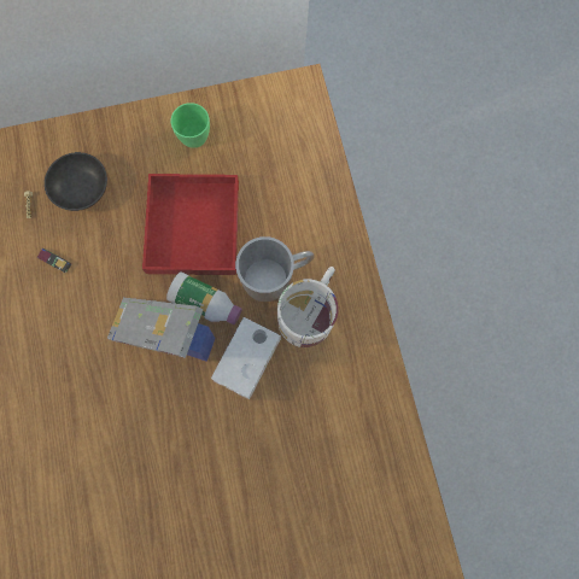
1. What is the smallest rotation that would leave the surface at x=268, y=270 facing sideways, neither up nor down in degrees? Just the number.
90
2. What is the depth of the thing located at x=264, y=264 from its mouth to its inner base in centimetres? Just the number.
8.9
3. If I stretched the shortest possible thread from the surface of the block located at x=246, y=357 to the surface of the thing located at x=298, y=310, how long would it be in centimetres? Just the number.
0.7
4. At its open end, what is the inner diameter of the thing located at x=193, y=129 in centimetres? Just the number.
6.1
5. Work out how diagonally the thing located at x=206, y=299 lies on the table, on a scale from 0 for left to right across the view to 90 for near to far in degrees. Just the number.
26
